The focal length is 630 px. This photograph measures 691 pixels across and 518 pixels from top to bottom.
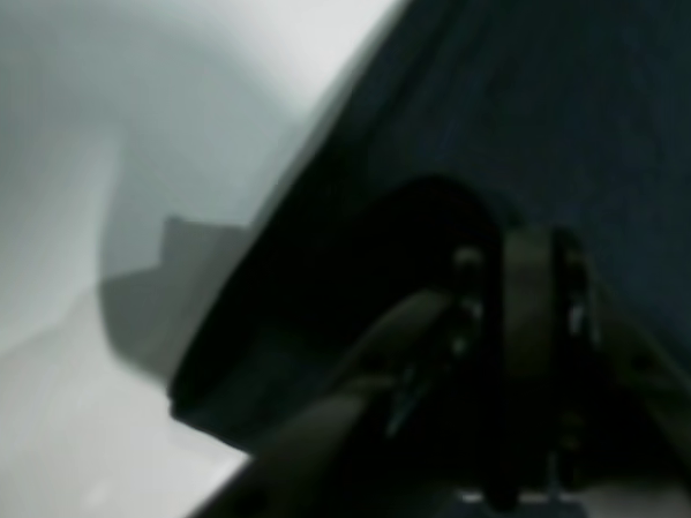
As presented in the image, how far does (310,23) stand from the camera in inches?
7.48

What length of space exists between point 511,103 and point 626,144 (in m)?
0.052

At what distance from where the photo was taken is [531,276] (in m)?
0.100

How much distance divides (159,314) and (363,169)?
0.067 metres

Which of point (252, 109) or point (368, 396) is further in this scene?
point (252, 109)

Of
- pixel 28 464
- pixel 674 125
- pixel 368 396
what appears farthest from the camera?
pixel 674 125

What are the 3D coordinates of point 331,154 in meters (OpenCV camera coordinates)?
(-0.003, -0.030, 0.189)

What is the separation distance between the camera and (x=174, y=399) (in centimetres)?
17.1

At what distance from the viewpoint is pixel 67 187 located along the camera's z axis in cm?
17.0

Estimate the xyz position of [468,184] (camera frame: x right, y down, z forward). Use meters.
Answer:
(0.040, -0.024, 0.201)

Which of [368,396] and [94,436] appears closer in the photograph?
[368,396]

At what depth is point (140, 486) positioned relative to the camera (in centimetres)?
16.7

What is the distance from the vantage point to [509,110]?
20.9cm

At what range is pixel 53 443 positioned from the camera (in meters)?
0.164

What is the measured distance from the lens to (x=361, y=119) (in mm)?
193

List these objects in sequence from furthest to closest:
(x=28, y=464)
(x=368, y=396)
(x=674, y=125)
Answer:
1. (x=674, y=125)
2. (x=28, y=464)
3. (x=368, y=396)

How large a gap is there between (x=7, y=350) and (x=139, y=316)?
27mm

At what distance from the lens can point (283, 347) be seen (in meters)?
0.180

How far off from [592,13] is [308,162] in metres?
0.126

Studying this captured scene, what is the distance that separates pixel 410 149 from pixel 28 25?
0.097m

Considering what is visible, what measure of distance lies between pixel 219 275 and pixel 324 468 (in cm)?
11.3

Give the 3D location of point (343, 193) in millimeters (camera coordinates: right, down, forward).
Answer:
(0, -19, 188)
